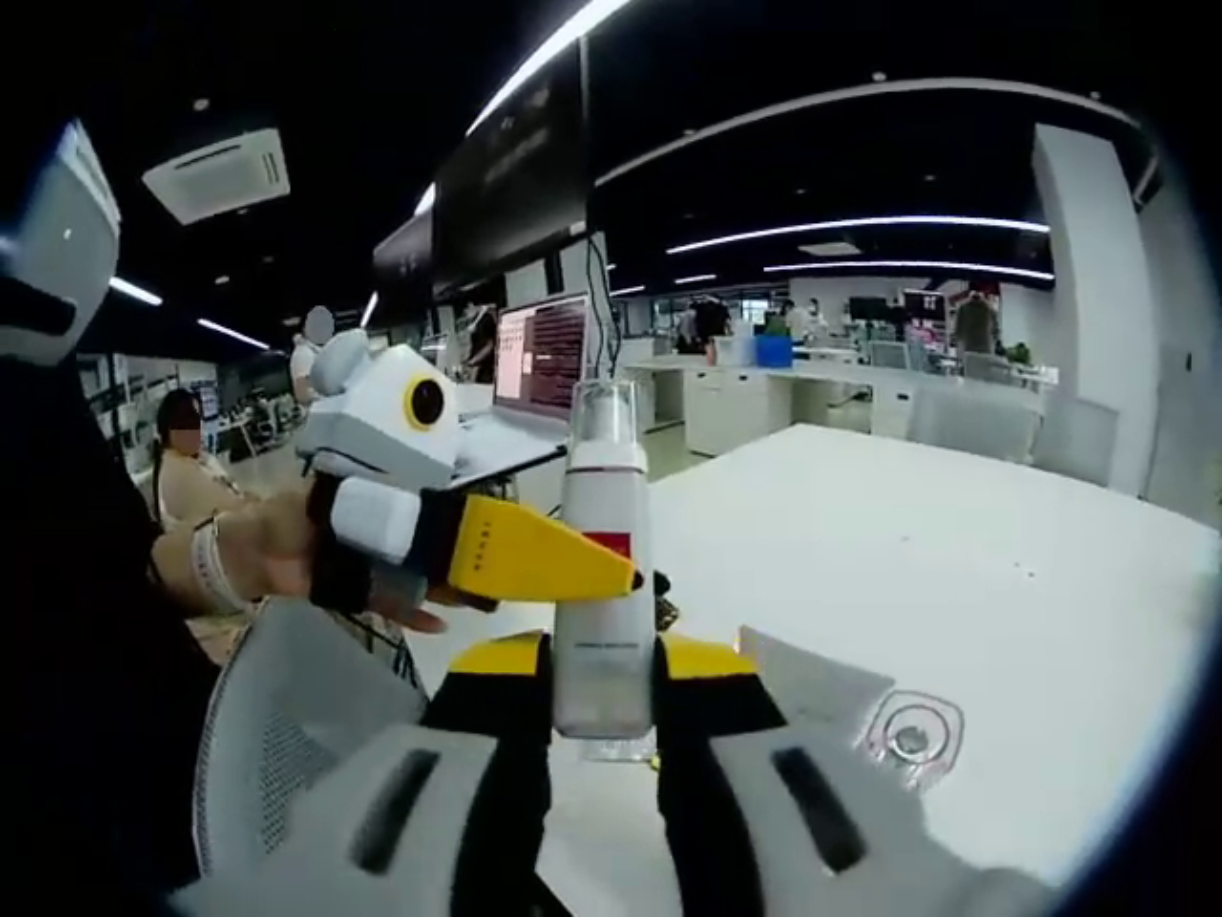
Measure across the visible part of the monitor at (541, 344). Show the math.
True span ≈ 21.5 cm
Edges: (533, 414), (547, 300)
Span in the image = √((547 − 533)² + (414 − 300)²) = 115 px
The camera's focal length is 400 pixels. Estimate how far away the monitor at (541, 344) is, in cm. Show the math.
Depth = focal length × true span ÷ span in the image = 400 × 21.5 ÷ 115 = 74.8 cm
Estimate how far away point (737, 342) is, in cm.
276.9
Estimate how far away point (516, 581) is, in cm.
10.0
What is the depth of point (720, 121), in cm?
203.5
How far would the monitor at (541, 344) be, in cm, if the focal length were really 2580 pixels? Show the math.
Depth = focal length × true span ÷ span in the image = 2580 × 21.5 ÷ 115 = 482.3 cm
